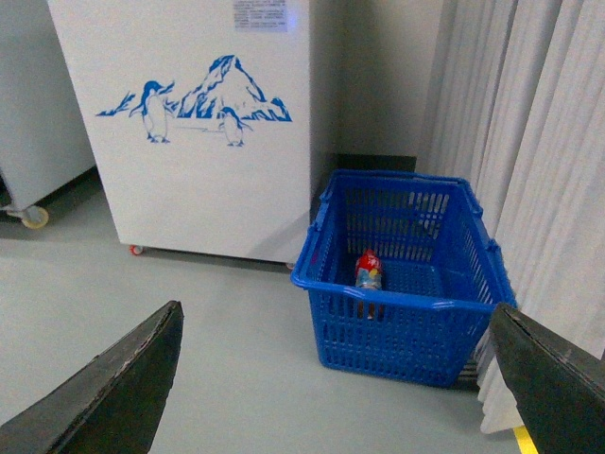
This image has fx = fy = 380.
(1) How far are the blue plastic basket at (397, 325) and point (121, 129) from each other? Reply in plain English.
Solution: ~70.3 centimetres
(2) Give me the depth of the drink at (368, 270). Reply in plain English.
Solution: I'd say 86.9 centimetres.
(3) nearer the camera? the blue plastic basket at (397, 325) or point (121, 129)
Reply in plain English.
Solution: I'd say the blue plastic basket at (397, 325).
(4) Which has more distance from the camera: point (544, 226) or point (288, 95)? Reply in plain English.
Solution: It would be point (288, 95).
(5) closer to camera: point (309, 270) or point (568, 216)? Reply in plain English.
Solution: Point (568, 216) is closer.
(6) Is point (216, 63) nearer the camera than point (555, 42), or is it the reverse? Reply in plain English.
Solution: I'd say point (555, 42).
